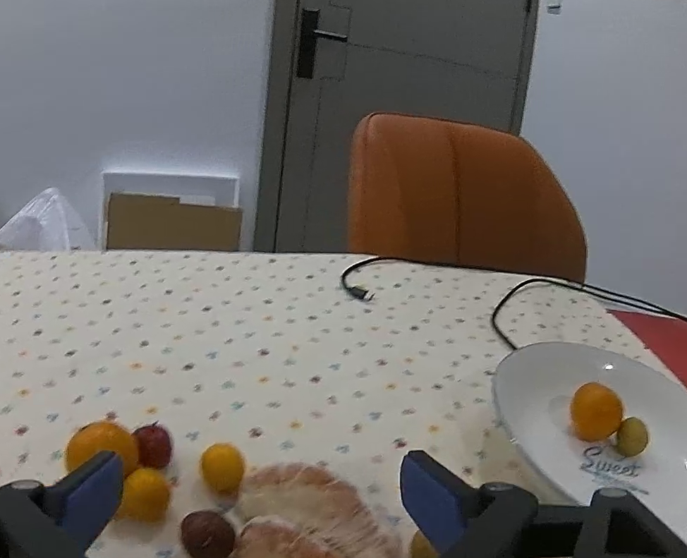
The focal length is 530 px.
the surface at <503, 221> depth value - 0.811 m
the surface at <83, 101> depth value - 1.498 m
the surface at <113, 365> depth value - 0.338 m
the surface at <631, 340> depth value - 0.511 m
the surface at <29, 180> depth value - 1.554 m
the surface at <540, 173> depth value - 0.820 m
